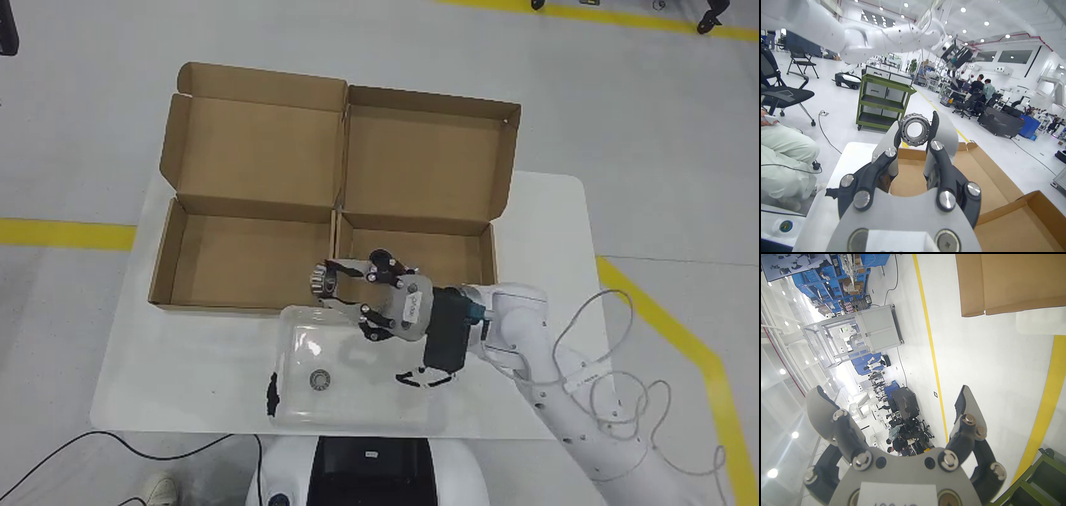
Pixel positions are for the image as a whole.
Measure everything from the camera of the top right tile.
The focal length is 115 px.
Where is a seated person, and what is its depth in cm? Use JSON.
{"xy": [787, 152], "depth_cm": 58.6}
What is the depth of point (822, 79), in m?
2.88
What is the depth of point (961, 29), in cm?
503.3
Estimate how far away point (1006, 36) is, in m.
4.27
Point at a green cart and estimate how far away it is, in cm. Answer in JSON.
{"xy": [882, 105], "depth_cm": 150.0}
